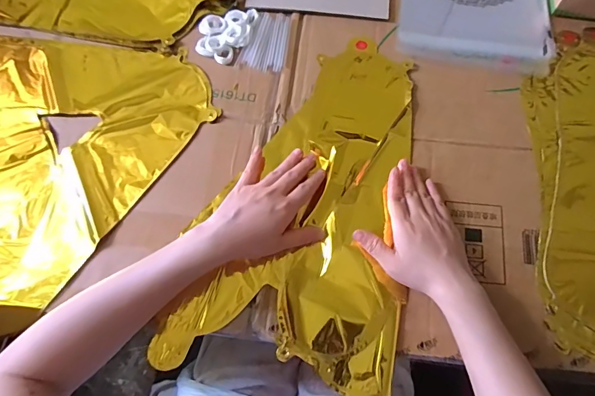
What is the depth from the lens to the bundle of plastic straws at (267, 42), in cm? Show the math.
Edges: (273, 13), (259, 69)
Physical span parallel to the image plane ≈ 7.6 cm
Span in pixels = √((273 − 259)² + (69 − 13)²) = 58 px
Focal length ≈ 400 px
Distance from the camera = focal length × physical span / span in pixels = 400 × 7.6 / 58 = 52.4 cm
